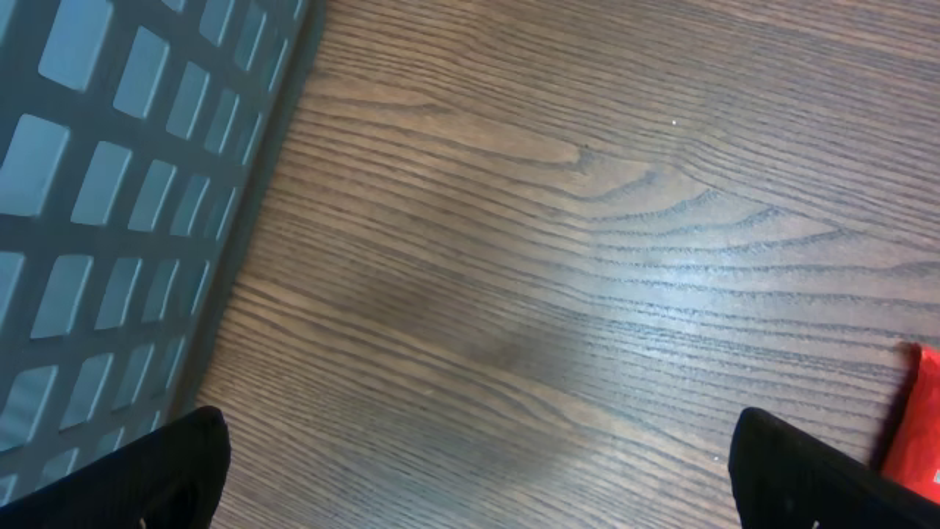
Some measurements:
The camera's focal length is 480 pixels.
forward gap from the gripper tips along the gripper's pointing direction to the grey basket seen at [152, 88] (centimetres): 9
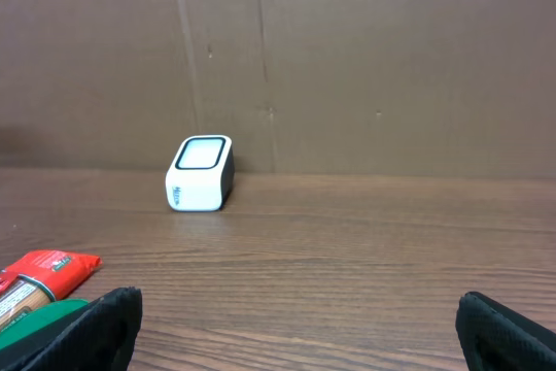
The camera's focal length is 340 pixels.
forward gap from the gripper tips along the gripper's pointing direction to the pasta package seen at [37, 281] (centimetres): 19
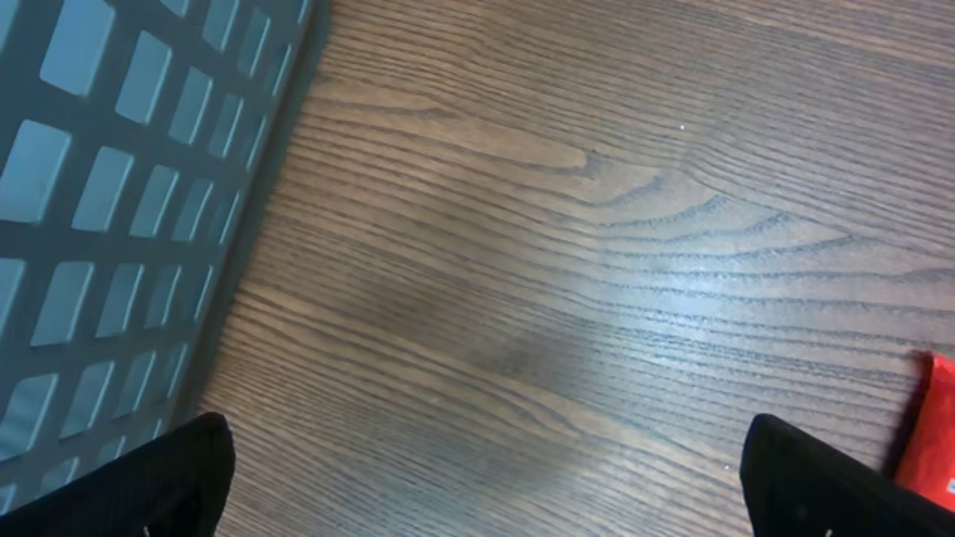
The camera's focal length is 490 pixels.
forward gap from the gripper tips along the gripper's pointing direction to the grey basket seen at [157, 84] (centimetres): 9
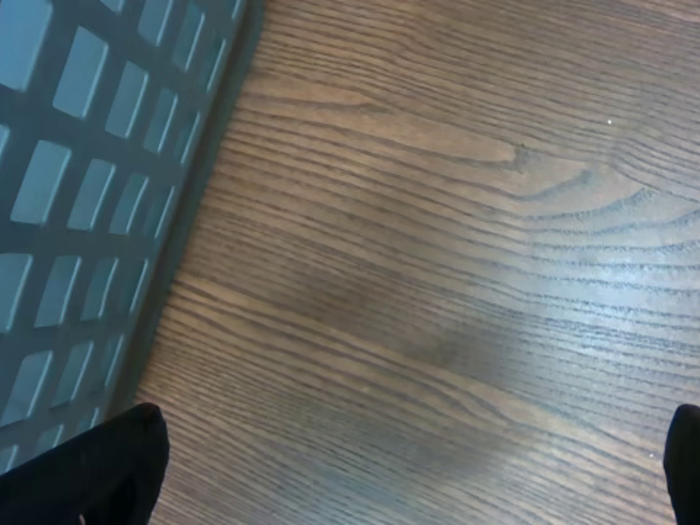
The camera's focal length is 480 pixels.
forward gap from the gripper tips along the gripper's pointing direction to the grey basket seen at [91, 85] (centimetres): 9
